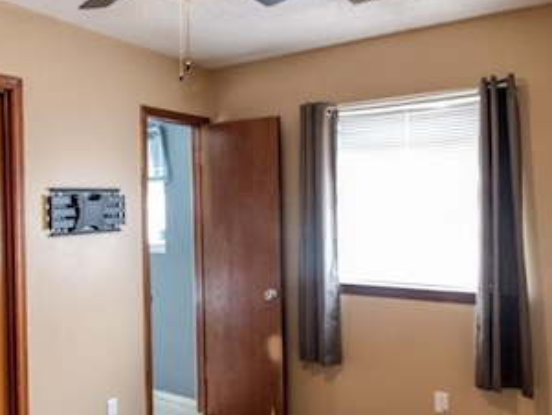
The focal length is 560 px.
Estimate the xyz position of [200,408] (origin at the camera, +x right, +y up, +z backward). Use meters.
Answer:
(-0.57, -1.48, -4.02)

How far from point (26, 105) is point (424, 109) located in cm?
223

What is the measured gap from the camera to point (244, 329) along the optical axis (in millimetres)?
3817

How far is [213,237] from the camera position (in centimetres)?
394

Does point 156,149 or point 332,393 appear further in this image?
point 156,149

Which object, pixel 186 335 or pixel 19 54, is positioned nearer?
pixel 19 54

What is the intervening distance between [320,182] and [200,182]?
92 centimetres

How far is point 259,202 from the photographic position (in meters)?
3.77

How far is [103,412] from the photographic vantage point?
3019 millimetres

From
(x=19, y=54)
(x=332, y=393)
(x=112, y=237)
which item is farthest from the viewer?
(x=332, y=393)

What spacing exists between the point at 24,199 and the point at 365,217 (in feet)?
6.77

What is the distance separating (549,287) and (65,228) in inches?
99.8

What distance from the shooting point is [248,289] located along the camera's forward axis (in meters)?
3.81

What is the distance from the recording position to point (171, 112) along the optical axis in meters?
3.65

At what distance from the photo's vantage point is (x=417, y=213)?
3.47 m

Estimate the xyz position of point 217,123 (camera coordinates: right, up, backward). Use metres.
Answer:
(-0.44, 0.59, -3.94)

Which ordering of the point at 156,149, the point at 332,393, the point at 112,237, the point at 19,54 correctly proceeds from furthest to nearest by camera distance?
1. the point at 156,149
2. the point at 332,393
3. the point at 112,237
4. the point at 19,54

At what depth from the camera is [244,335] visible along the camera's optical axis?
382 centimetres

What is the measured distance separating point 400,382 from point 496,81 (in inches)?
70.1

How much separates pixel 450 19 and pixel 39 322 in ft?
8.99

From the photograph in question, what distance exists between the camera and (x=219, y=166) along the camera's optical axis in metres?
3.91

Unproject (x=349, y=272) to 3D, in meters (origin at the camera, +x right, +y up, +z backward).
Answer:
(0.44, -0.42, -3.66)

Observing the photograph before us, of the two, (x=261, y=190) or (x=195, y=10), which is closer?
(x=195, y=10)
